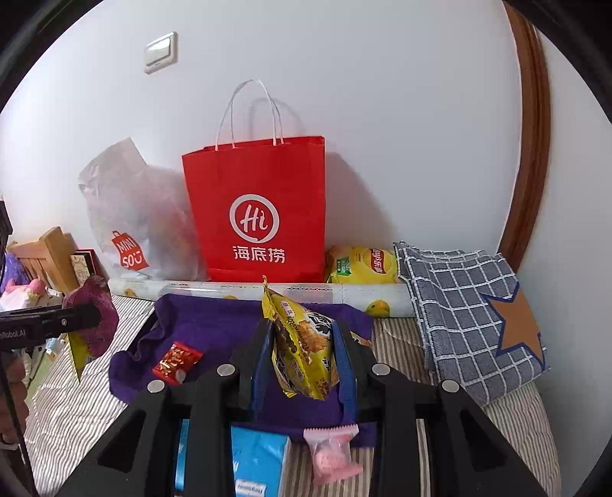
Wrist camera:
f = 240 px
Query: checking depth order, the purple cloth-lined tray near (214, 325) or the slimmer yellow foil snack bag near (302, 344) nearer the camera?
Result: the slimmer yellow foil snack bag
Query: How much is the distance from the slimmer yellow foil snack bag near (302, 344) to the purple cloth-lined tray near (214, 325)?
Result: approximately 30.5 cm
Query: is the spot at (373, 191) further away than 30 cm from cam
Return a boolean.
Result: true
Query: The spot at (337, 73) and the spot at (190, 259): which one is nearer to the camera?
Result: the spot at (337, 73)
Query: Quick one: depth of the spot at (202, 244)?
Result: approximately 40.7 cm
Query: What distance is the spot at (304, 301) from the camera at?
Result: approximately 37.2 cm
